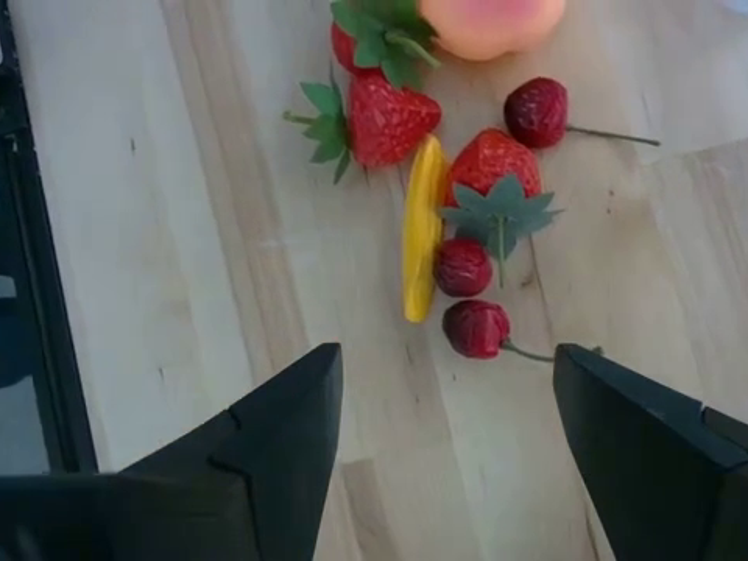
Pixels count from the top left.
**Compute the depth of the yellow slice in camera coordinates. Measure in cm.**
17.9 cm

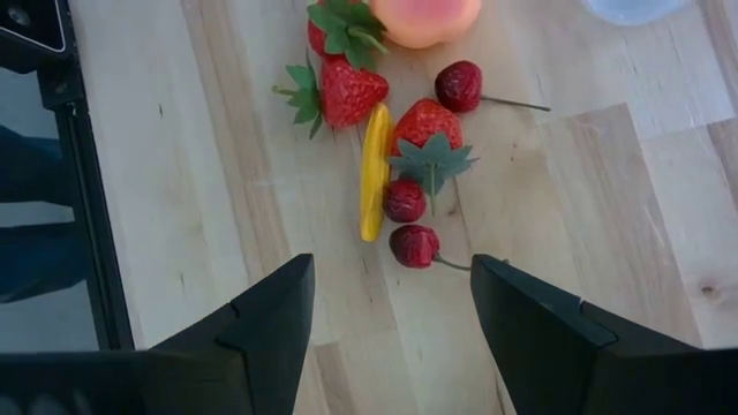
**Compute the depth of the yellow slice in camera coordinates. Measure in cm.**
17.9 cm

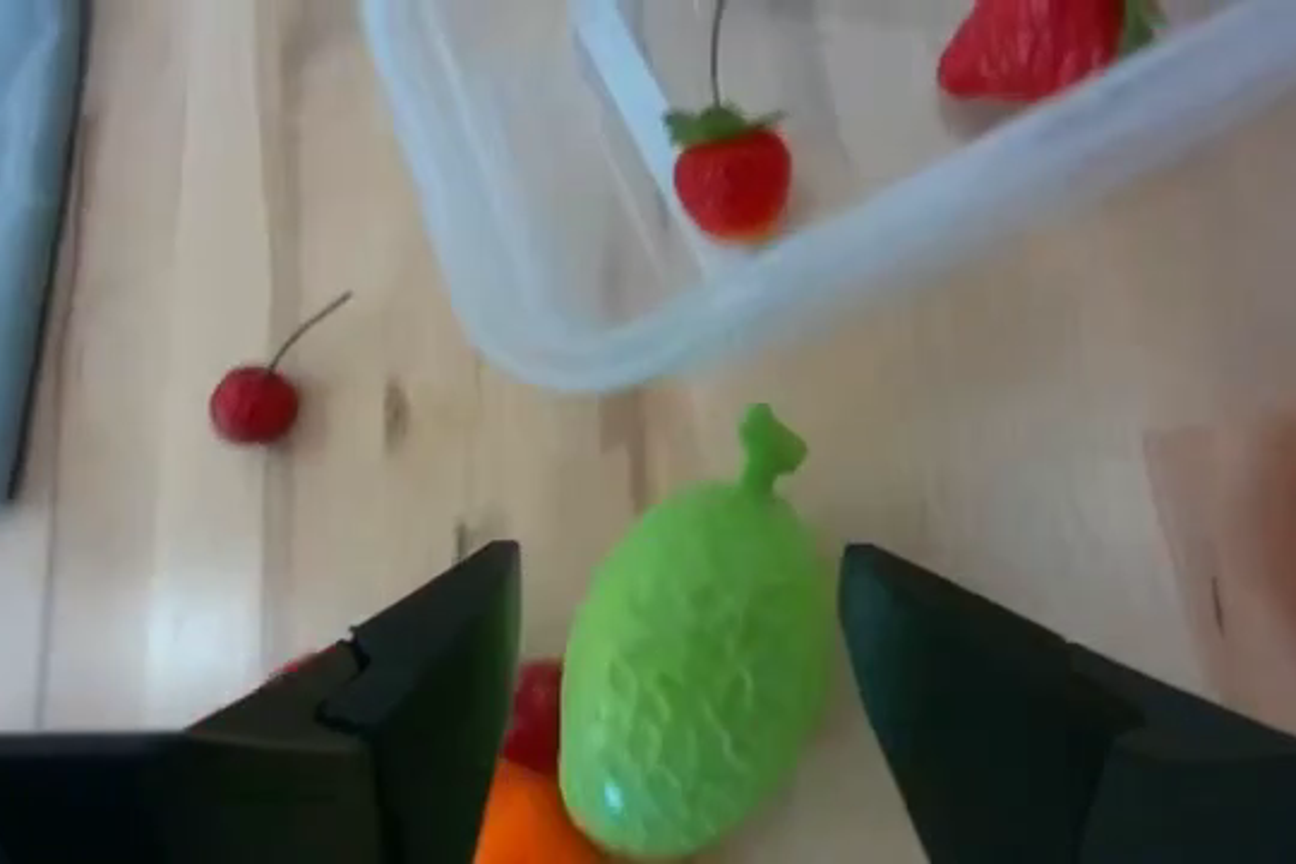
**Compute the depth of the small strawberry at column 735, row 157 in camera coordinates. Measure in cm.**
17.0 cm

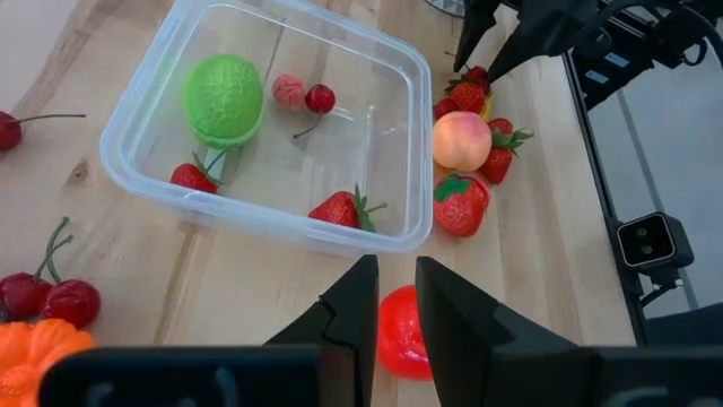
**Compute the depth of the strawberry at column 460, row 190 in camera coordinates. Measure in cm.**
27.4 cm

